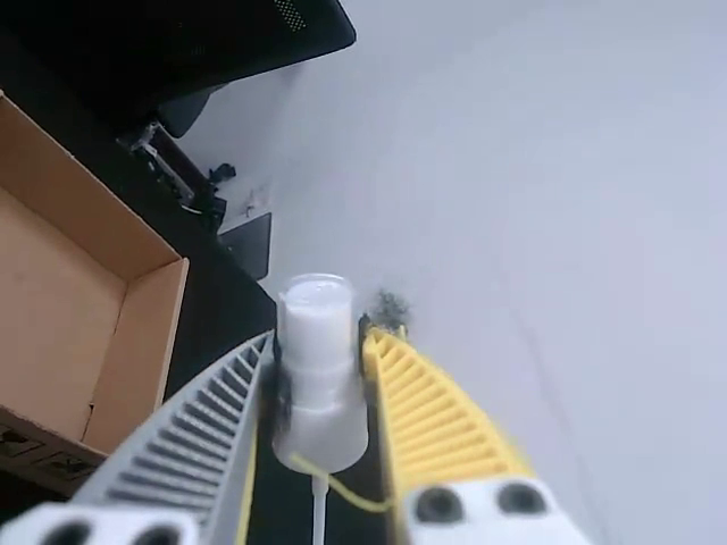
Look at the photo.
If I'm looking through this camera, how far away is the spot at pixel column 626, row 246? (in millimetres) about 767 mm
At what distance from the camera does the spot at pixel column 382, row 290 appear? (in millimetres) about 1003 mm
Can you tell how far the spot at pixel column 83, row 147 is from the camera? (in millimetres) about 401 mm
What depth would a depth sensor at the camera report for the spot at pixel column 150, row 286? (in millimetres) about 348 mm
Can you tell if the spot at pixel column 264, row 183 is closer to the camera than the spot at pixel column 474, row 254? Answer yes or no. no
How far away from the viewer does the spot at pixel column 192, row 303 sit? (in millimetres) about 439 mm
